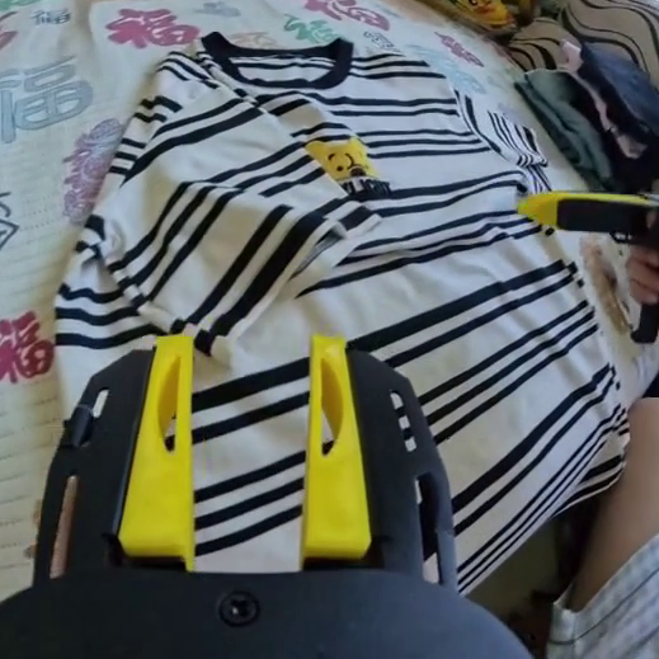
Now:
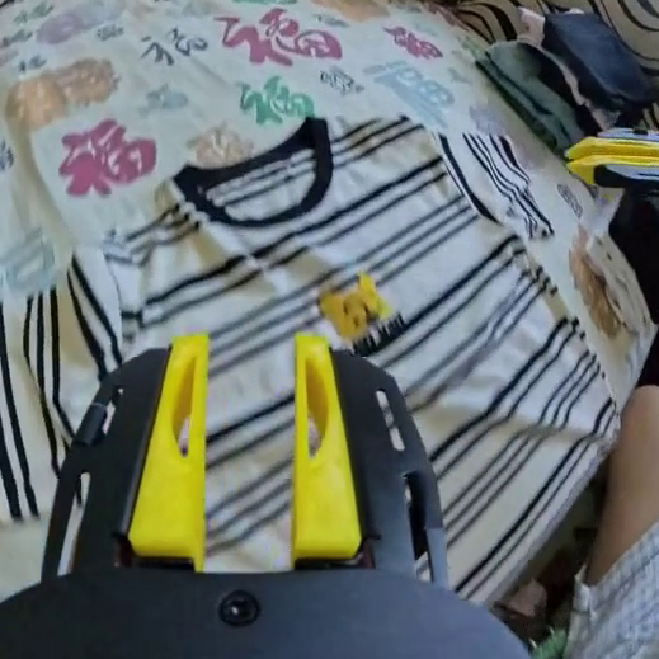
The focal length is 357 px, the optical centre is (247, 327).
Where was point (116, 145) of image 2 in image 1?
[164, 24]
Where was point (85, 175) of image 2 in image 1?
[128, 33]
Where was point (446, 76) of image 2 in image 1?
[482, 78]
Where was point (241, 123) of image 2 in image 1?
[281, 35]
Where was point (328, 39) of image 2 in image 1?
[379, 18]
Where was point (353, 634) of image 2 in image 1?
on the gripper
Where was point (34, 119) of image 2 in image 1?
out of view
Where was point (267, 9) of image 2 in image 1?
out of view
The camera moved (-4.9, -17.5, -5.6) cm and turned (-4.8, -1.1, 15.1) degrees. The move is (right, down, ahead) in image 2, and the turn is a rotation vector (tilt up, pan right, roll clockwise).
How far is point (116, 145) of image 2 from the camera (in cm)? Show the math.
Same point in image 1: (164, 24)
Lens distortion: too large to triangulate
Depth by eye ≈ 40.7 cm
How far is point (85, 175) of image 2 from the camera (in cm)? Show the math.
Same point in image 1: (128, 33)
Lens distortion: too large to triangulate
Depth by eye ≈ 38.6 cm
